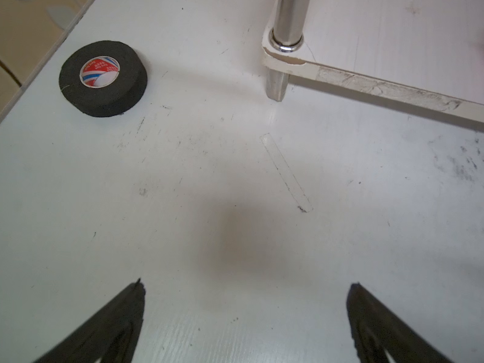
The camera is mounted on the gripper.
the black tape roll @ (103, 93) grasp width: 8.5 centimeters
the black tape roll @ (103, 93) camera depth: 21.7 centimeters
